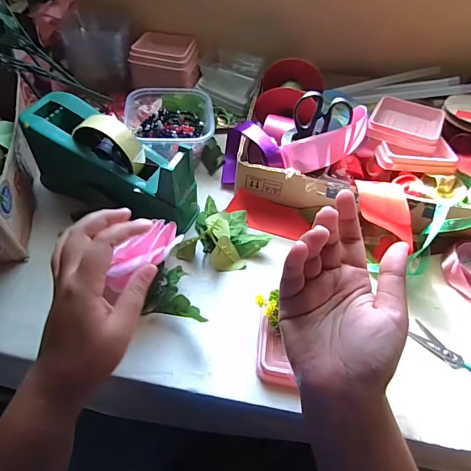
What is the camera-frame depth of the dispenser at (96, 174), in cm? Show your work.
Edge pixels: (20, 123), (198, 206)
Real size across the line of sight ≈ 23.4 cm
Size in pixels = √((198 − 20)² + (206 − 123)²) = 196 px
Focal length ≈ 360 px
Distance = focal length × real size ÷ size in pixels = 360 × 23.4 ÷ 196 = 43.0 cm
